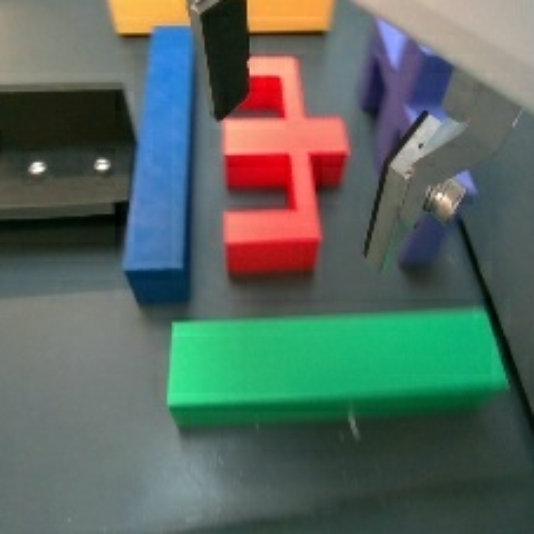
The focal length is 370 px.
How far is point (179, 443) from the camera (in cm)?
22.5
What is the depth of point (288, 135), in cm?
30.2
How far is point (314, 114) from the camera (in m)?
0.358
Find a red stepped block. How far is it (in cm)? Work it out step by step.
Pixel: (295, 151)
Opposite edges: (227, 165), (344, 165)
Apparent size = 344 − 227 = 117 px
Real size ≈ 9.8 cm
Distance = focal length × real size ÷ apparent size = 370 × 9.8 ÷ 117 = 31.0 cm
